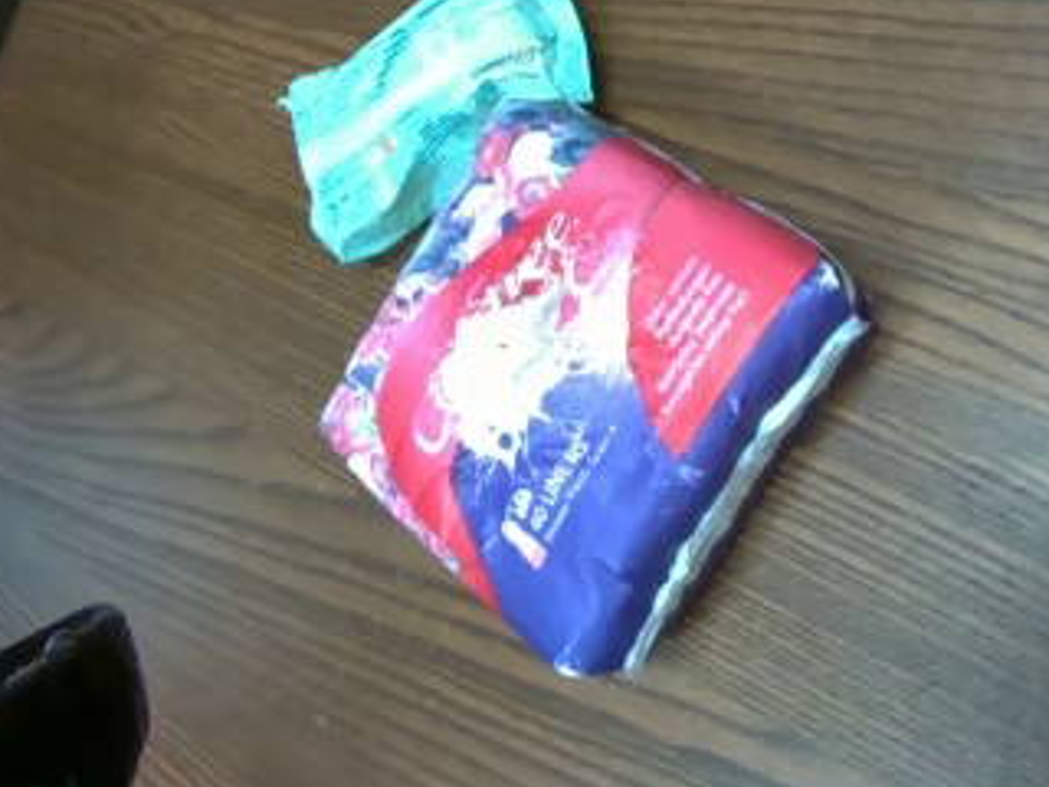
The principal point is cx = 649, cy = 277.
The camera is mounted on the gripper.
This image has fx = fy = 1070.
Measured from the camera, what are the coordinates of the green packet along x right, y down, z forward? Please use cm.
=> (-5.5, -7.9, 35.8)
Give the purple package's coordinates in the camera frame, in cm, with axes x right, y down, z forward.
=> (-0.8, 1.4, 28.4)
